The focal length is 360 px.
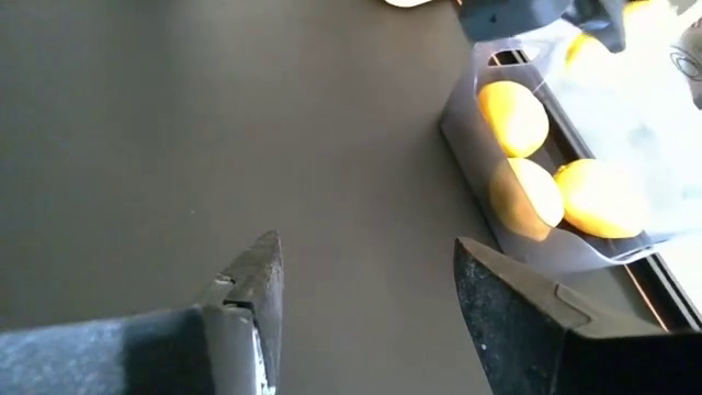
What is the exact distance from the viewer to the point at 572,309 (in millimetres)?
63

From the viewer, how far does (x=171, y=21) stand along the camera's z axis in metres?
0.331

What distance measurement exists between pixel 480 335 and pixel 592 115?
34.6 centimetres

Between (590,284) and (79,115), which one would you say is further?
(590,284)

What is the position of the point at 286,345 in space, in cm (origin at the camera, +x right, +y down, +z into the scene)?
(-4.3, 9.5, 23.3)

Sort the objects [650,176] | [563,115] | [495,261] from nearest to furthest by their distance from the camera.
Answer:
[495,261] < [650,176] < [563,115]

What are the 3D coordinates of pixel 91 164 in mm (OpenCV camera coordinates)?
(-187, -25, 254)

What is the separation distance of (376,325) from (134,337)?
9.02 inches

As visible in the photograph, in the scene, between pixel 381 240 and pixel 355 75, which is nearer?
pixel 381 240

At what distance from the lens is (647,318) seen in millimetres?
312

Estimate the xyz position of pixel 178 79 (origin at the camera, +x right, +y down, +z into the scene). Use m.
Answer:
(-0.149, -0.102, 0.304)

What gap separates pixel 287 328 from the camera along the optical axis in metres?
0.238

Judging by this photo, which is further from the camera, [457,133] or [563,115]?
[563,115]

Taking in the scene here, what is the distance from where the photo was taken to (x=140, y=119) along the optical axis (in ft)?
0.916

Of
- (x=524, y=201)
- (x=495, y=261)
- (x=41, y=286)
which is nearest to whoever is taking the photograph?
(x=495, y=261)

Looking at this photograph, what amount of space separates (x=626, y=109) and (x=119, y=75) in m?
0.438

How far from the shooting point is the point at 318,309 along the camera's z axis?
0.812ft

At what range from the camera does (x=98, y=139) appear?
10.36 inches

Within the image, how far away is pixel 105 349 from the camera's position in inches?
1.54

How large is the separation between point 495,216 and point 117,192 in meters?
0.290

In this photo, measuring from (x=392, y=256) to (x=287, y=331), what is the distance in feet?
0.313

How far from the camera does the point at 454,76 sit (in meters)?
0.392

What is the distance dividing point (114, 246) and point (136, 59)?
6.60 inches
